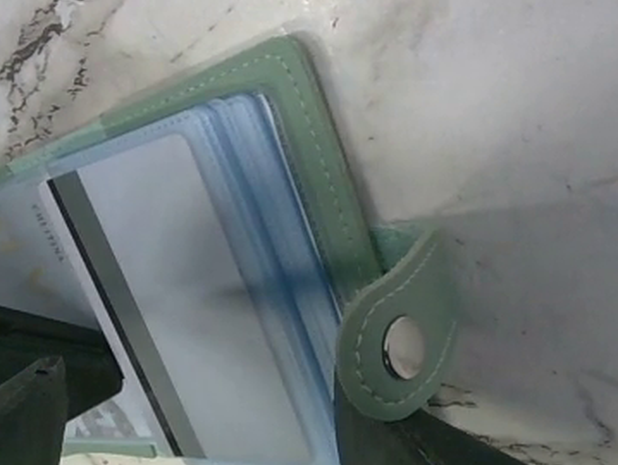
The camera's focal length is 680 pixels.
Input: Which one is more in the foreground, pixel column 195, row 278 or pixel column 475, row 93?
Output: pixel column 475, row 93
Input: What is the distance between the camera and pixel column 228, row 223?
Output: roughly 0.148 m
Input: From this vantage point, how far off is pixel column 279, row 52?
Output: roughly 0.139 m
Input: How far is pixel column 546, row 276 from where the picture was taken?
Output: roughly 0.130 m
Input: Compute the depth of pixel column 544, row 417 in camera coordinates.
Output: roughly 0.141 m
Input: Could you work out the distance between pixel column 167, row 309 and pixel column 475, row 93?
Output: roughly 0.087 m
